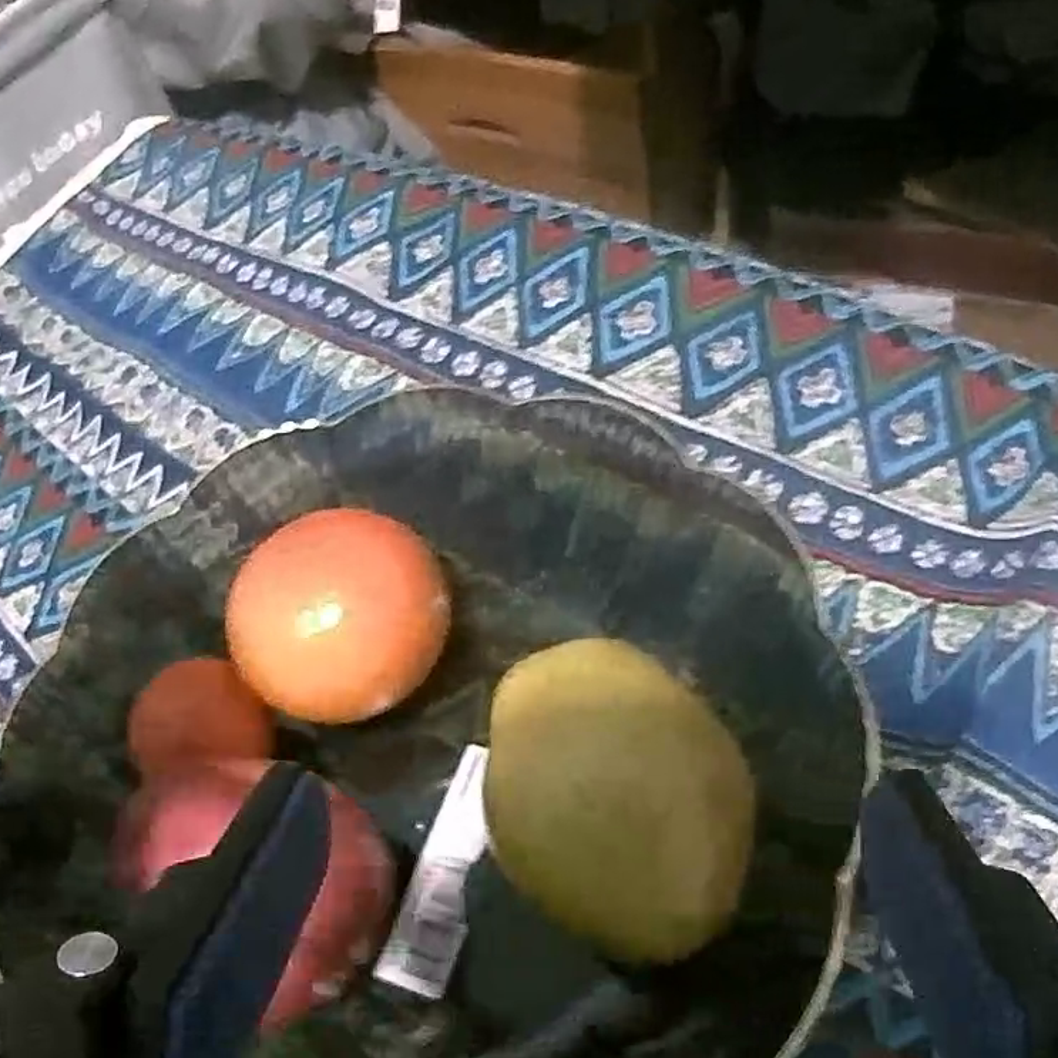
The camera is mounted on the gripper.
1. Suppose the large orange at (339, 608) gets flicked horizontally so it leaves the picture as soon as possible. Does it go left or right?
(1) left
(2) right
(1) left
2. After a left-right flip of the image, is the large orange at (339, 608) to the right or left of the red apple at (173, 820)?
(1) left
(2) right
(1) left
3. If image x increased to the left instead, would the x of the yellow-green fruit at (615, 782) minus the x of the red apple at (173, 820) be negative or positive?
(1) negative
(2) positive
(1) negative
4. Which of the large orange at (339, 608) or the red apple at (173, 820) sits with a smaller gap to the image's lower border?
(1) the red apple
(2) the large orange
(1) the red apple
